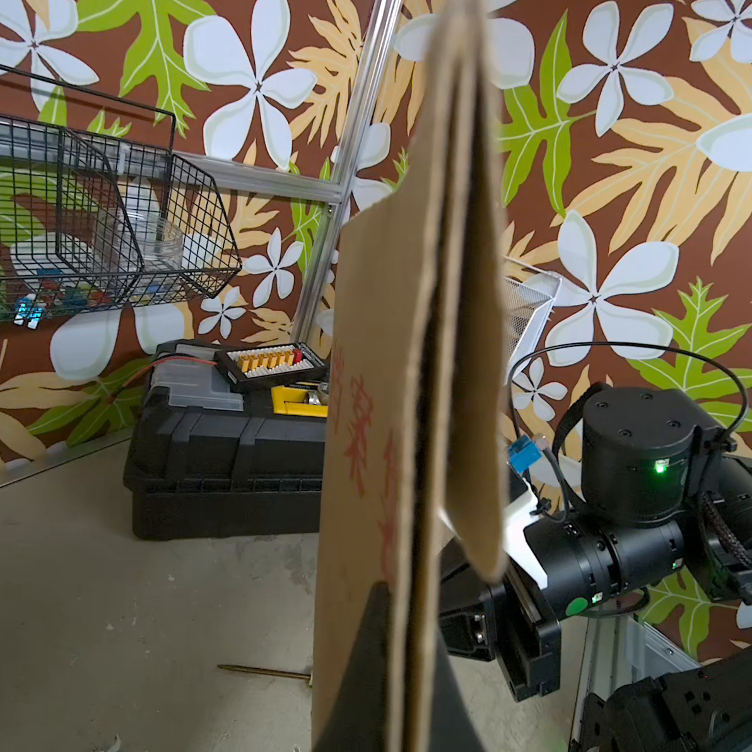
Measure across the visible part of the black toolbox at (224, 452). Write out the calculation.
True size ≈ 18.8 cm
Endpoints: (218, 536), (229, 387)
Size in pixels = √((229 - 218)² + (536 - 387)²) = 149 px
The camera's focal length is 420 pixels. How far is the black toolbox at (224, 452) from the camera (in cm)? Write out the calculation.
Depth = focal length · true size / size in pixels = 420 · 18.8 / 149 = 53.0 cm
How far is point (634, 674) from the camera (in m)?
0.628
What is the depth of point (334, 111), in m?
0.739
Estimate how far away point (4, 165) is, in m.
0.412
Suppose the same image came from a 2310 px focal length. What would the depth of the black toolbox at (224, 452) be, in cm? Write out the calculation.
Depth = focal length · true size / size in pixels = 2310 · 18.8 / 149 = 291.5 cm
